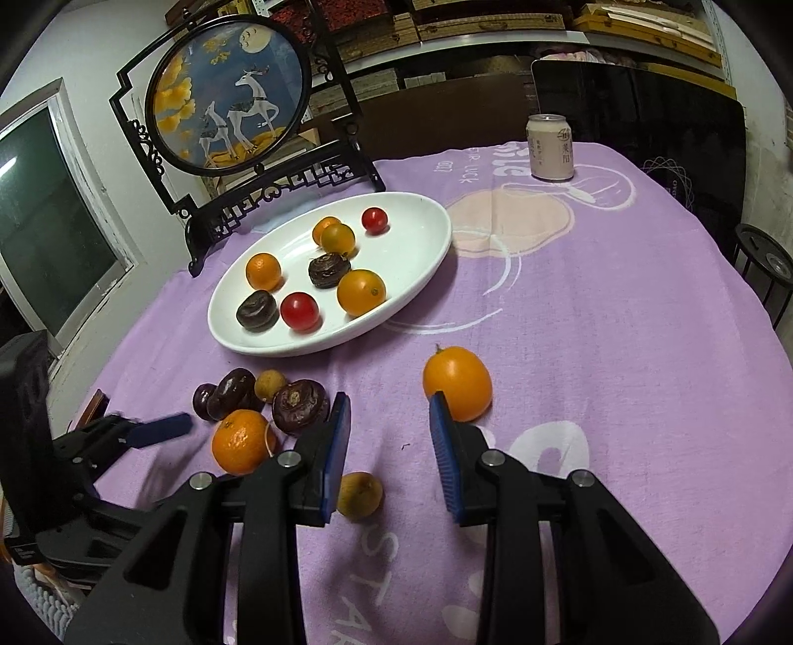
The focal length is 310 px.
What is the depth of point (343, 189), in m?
0.52
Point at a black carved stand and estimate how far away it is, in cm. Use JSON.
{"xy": [337, 162], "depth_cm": 48.6}
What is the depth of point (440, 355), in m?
0.15
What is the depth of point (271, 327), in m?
0.26
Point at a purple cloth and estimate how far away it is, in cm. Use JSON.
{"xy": [634, 361], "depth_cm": 14.1}
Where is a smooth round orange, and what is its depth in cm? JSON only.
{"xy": [455, 372], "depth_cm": 14.5}
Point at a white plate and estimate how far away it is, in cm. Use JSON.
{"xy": [406, 256], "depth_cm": 28.5}
